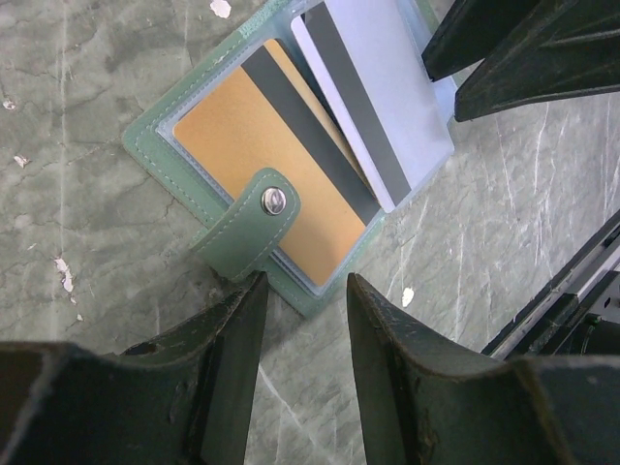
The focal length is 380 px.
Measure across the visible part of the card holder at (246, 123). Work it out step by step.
Real span ≈ 10.2 cm
Edges: (198, 65), (364, 247)
Apparent span = √((364 - 198)² + (247 - 65)²) = 246 px
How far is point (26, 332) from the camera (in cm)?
11.1
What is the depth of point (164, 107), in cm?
12.8
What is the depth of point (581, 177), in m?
0.33
